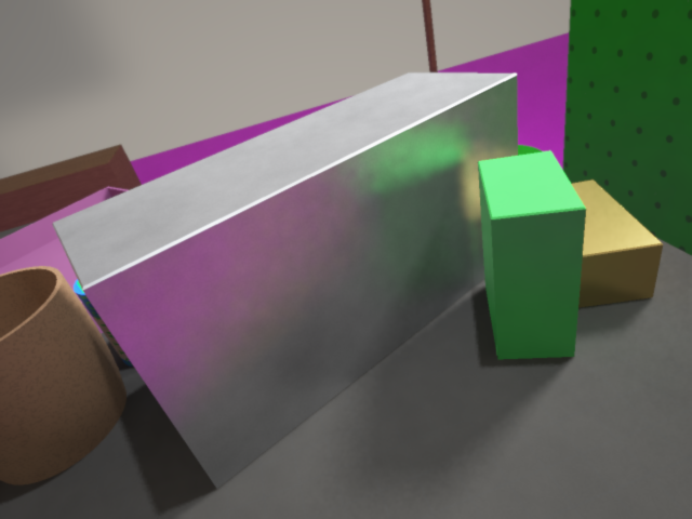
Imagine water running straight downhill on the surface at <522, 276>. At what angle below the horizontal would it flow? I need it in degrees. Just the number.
90

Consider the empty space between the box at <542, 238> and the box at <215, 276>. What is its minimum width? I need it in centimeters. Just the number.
0.5

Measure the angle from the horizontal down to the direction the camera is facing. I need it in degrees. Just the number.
32

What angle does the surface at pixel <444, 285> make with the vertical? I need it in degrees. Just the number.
0

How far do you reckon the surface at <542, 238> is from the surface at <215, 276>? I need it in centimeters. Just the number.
14.6

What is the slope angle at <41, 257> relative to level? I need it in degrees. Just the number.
0

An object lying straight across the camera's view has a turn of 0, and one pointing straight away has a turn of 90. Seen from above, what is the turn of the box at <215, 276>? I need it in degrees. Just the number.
38

